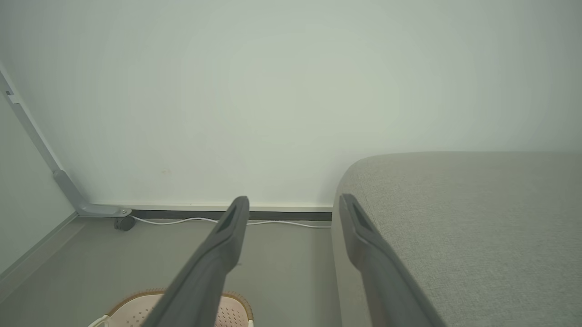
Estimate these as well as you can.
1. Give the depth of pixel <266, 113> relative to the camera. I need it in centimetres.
65.0 centimeters
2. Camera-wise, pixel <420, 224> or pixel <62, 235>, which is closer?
pixel <420, 224>
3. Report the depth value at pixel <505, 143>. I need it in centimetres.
64.8 centimeters
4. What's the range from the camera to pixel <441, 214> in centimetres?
32.3 centimeters
